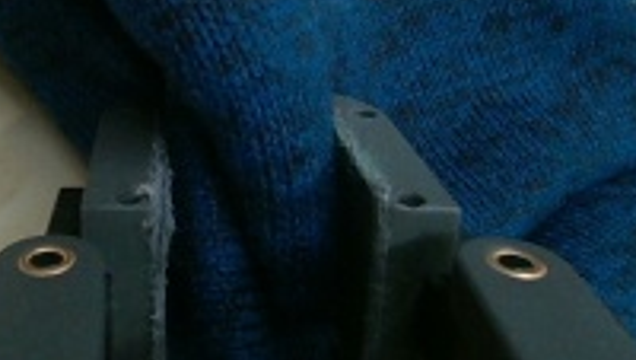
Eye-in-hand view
Q: Depth to the spot at 294,90, please. Report lengths in millimetres. Just the number.
A: 84
Q: What is the true 3D distance from the spot at 414,33 to the spot at 443,320, in millimetres? Just the number.
A: 66
Q: The spot at 414,33 and the spot at 217,272: which is further from the camera?
A: spot at 414,33
Q: Taking depth into account, what's the distance between the spot at 294,90 and the spot at 310,30, in millimetres? Just the number.
A: 9
